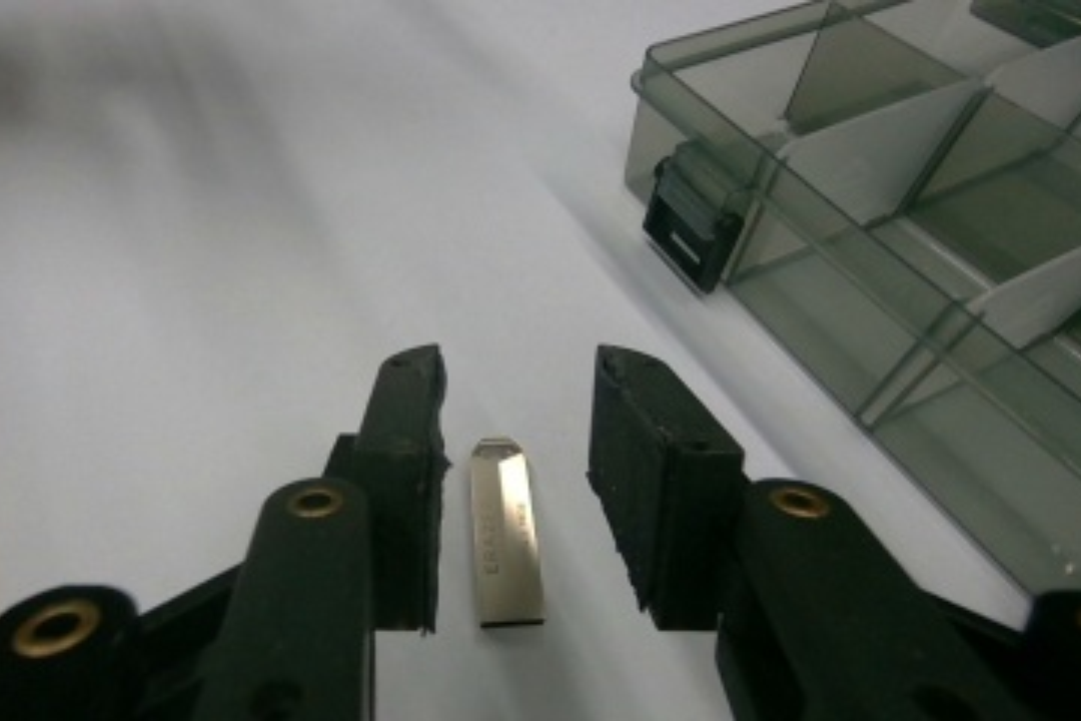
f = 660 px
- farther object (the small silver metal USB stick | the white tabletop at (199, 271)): white tabletop
